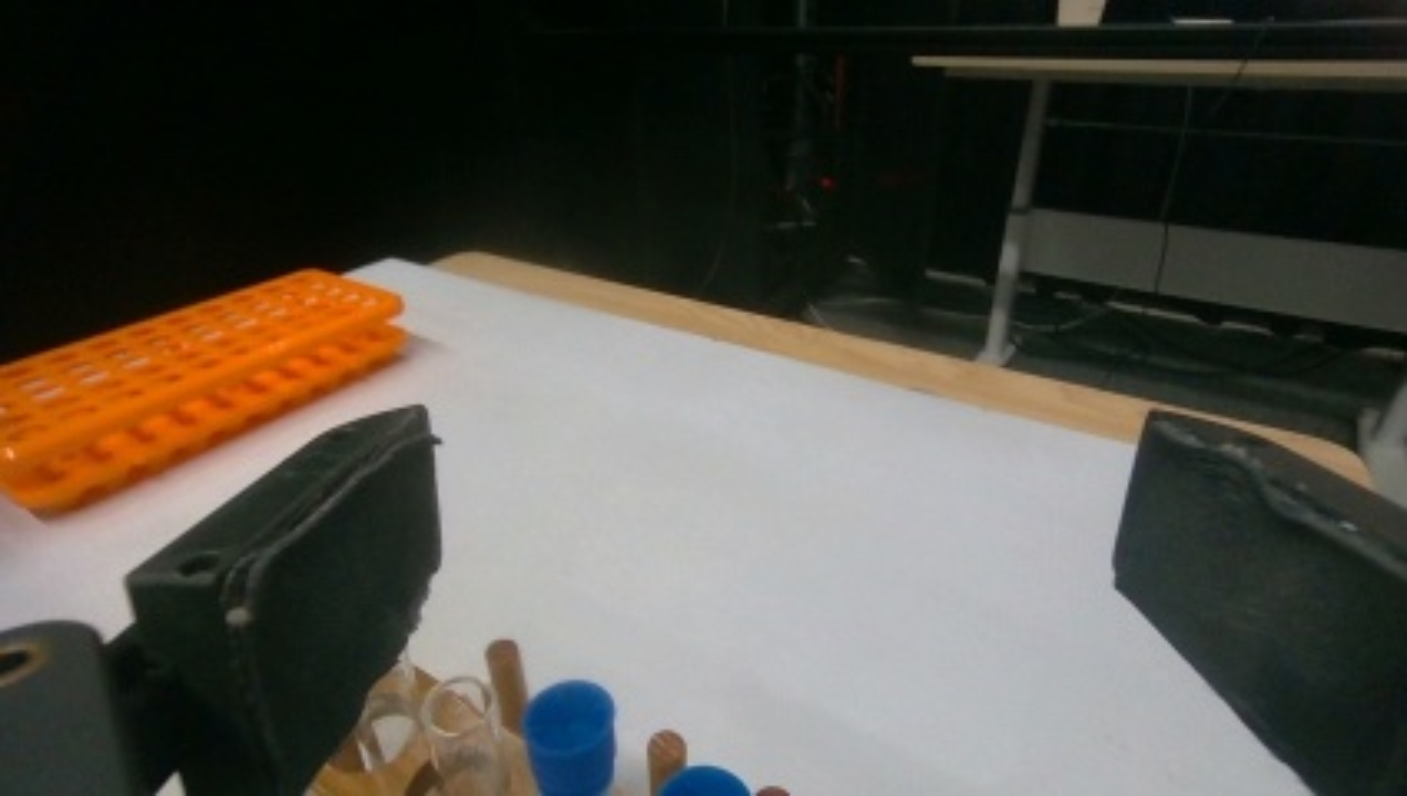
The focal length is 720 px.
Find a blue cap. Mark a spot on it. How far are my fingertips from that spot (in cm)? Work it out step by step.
Where the fingertips would meet: pixel (759, 439), depth ≈ 11.2 cm
Blue cap: pixel (569, 731), depth ≈ 12.5 cm
Ahead = object depth - fingertip depth = 12.5 - 11.2 = 1.3 cm
Right of the fingertips ≈ -3.2 cm
Down from the fingertips ≈ 5.2 cm
Total distance = √(ahead² + right² + down²) = √(1.3² + (-3.2)² + 5.2²) = 6.2 cm
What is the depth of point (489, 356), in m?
0.538
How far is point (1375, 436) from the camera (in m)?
1.392
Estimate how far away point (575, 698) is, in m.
0.131
